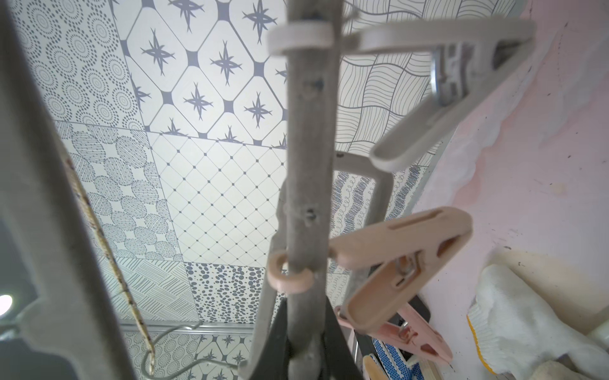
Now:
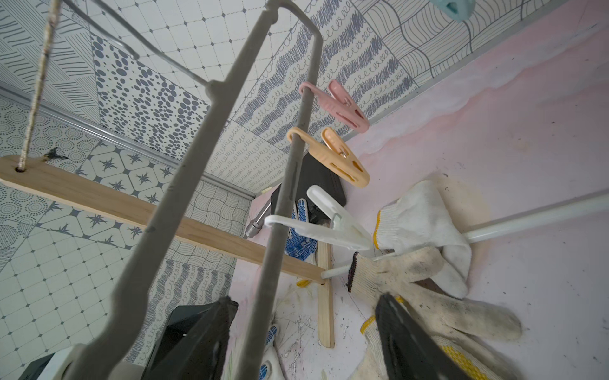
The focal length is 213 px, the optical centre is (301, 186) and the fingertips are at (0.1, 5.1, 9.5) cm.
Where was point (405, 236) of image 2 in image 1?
[511, 350]
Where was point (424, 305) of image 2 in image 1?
out of view
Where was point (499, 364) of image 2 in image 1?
out of view
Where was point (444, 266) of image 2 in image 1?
out of view
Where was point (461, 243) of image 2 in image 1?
[584, 344]
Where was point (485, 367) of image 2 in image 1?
out of view
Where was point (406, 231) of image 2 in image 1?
[508, 341]
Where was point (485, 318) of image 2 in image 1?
out of view
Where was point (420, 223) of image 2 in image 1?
[515, 326]
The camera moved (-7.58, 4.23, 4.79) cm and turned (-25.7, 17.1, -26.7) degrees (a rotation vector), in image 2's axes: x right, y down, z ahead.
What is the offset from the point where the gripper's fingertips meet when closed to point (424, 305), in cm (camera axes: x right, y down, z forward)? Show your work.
In image 1: out of view, so can't triangulate
Depth by eye ≈ 27.0 cm
Right of the camera ≈ 15.6 cm
Down from the camera ≈ 14.1 cm
From the fingertips = (right, down, depth) - fingertips = (15.6, 14.1, 27.0) - (0.1, 5.1, 9.5) = (15.5, 9.0, 17.5) cm
If I closed now, would that point be between the fingertips? no
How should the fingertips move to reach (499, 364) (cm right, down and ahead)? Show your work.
In image 1: out of view, so can't triangulate
Depth by eye ≈ 21.5 cm
Right of the camera ≈ 20.0 cm
Down from the camera ≈ 16.9 cm
From the fingertips = (right, down, depth) - fingertips = (20.0, 16.9, 21.5) - (0.1, 5.1, 9.5) = (19.9, 11.8, 12.0) cm
If I closed now, would that point be between the fingertips? no
